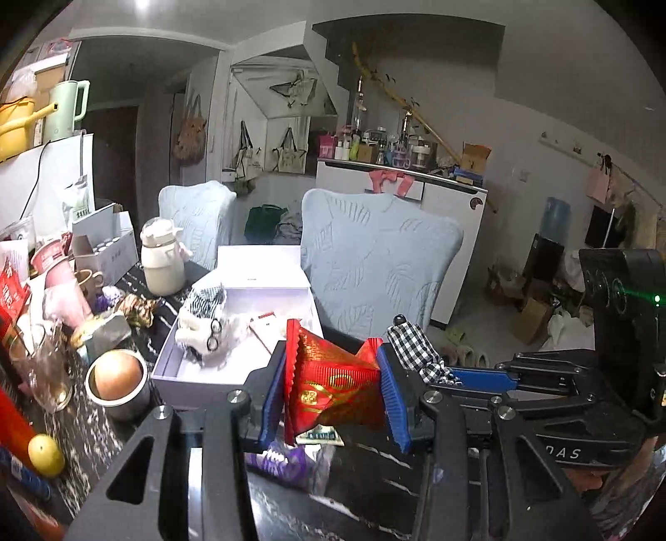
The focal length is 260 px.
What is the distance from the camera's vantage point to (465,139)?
1676 millimetres

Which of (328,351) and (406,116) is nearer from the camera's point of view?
(328,351)

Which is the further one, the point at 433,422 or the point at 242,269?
the point at 242,269

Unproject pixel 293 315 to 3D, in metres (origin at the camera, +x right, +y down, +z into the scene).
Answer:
(-0.072, 0.062, 0.468)

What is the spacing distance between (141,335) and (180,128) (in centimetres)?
225.0

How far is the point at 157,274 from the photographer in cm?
43.6

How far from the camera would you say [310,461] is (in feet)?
0.650

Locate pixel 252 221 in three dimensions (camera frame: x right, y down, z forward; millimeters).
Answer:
(-694, -522, 2093)

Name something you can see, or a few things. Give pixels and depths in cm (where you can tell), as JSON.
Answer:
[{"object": "scrunchie", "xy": [410, 348], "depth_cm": 15.6}, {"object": "black marble table", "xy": [366, 478], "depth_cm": 21.3}, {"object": "egg", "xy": [116, 384]}, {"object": "open lilac box", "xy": [195, 383], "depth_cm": 24.0}, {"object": "purple snack packet", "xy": [278, 460], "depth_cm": 19.0}, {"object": "lemon", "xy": [46, 454]}]

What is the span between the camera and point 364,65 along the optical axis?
1528 mm

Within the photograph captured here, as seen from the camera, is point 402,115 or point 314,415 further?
point 402,115

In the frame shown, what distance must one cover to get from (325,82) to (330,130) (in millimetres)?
971

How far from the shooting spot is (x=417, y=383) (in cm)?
8.7

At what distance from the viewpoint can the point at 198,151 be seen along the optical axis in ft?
5.720

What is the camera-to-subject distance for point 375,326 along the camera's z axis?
63.9 centimetres

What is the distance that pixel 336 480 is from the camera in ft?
0.691

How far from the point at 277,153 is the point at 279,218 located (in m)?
0.736

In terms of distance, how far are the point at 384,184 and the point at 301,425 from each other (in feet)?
5.126
